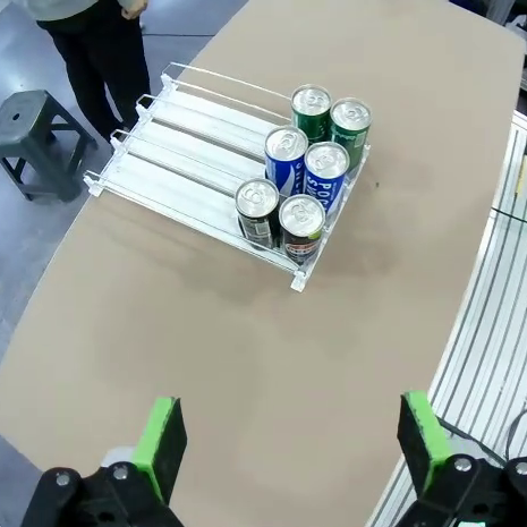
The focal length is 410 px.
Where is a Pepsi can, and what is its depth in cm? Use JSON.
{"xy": [287, 144], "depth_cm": 46.4}
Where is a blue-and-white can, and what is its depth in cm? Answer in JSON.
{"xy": [328, 159], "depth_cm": 45.8}
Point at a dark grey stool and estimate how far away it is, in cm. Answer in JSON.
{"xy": [20, 135], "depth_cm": 119.9}
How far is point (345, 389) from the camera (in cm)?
52.5
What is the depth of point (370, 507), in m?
0.479
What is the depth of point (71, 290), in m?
0.558
